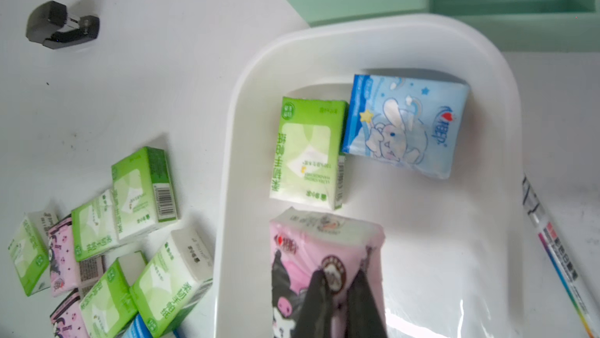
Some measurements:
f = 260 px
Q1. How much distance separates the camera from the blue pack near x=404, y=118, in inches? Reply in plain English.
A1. The camera is separated from the blue pack near x=404, y=118 by 6.5 in.

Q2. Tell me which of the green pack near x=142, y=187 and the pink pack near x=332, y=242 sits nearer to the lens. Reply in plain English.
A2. Checking the green pack near x=142, y=187 against the pink pack near x=332, y=242, the one with less depth is the pink pack.

